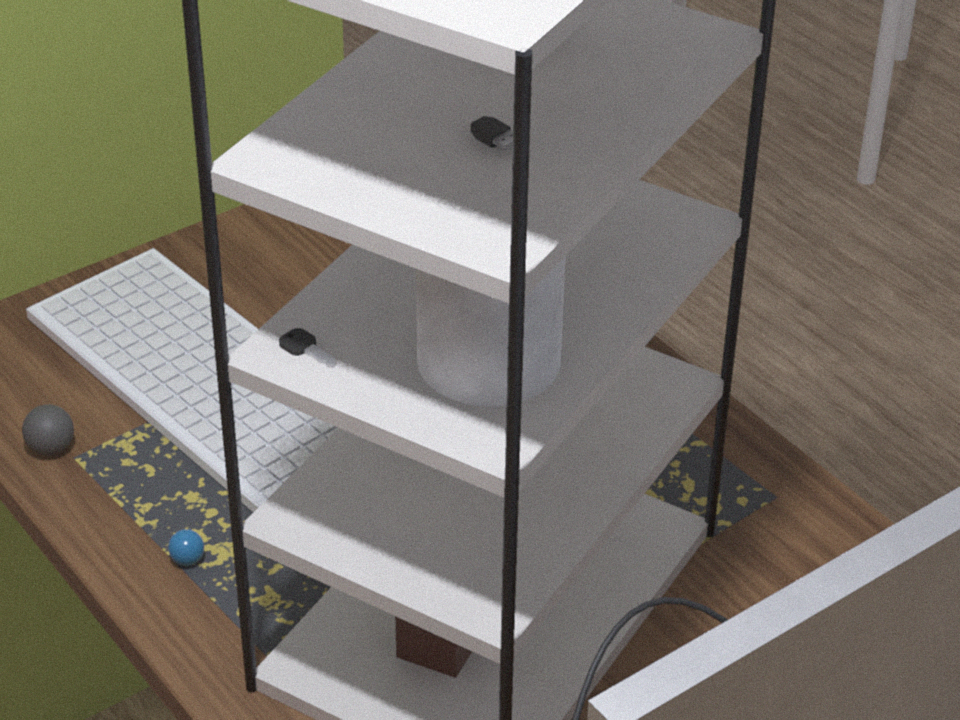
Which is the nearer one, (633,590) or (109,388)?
(633,590)

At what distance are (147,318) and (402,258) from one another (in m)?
0.654

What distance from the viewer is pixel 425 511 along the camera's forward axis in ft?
4.376

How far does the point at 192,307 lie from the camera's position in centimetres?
172.2

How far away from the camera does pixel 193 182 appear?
198.4cm

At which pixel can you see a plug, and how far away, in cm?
[492,132], 115.6 cm

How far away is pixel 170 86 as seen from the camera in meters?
1.904

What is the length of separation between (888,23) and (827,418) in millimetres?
628

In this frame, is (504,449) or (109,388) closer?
(504,449)

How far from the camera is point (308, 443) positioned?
1.592 metres

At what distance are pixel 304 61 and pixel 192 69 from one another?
0.902m

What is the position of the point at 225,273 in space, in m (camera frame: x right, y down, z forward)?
(-0.222, -0.075, 1.784)

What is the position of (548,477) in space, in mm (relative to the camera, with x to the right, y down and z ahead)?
(46, 78, 1360)

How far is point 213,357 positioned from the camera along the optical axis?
1.670 metres

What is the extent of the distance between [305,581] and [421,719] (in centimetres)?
16.7

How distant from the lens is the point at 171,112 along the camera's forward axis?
192.1 centimetres

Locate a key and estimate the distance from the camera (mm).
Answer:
(304, 345), 1238 mm

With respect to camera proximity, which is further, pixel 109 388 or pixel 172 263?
pixel 172 263

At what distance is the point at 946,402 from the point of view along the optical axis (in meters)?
2.745
